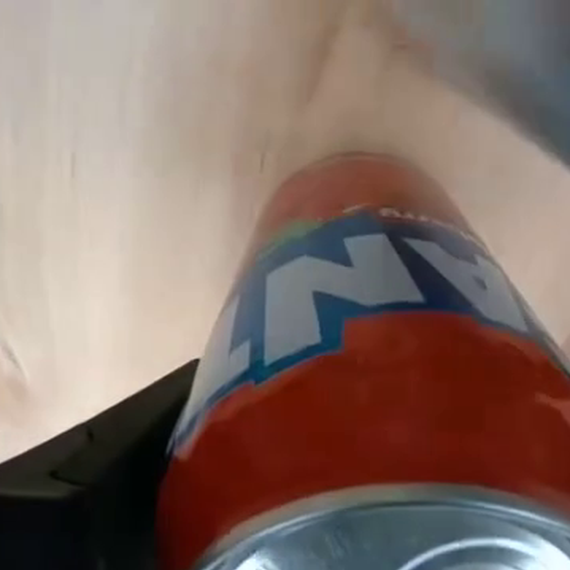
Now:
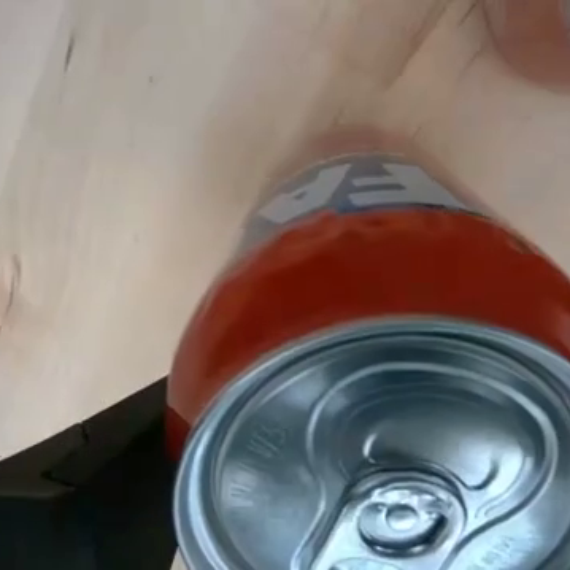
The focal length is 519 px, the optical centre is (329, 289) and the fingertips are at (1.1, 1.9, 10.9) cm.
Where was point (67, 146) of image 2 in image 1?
[17, 240]
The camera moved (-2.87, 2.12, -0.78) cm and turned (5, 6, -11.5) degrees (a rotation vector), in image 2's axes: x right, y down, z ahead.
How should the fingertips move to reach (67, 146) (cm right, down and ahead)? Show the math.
In image 1: (17, 240)
Lens distortion: small
Without the rotation = (17, 240) rotated by (-5, -6, 11.5) degrees = (-45, 213)
Shift in x = -45 − 67 = -112 px
Pixels from centre = -45 − 329 = -374 px
Depth = (focal length × move right − pixels from centre × move ahead) ÷ shift = (519 × (-2.87) − (-374) × (-0.78)) ÷ (-112) = (-1489.53 − 291.72) ÷ (-112) = -1781.25 ÷ (-112) = 15.9 cm
Right of the camera = (x − centre x) × depth ÷ focal length = (67 − 329) × 15.9 ÷ 519 = -8.0 cm
Down from the camera = (y − centre y) × depth ÷ focal length = (146 − 289) × 15.9 ÷ 519 = -4.4 cm
Offset = (right, down, depth) − fingertips = (-8.0, -4.4, 15.9) − (1.1, 1.9, 10.9) = (-9.1, -6.3, 5.0) cm
Between the fingers? no
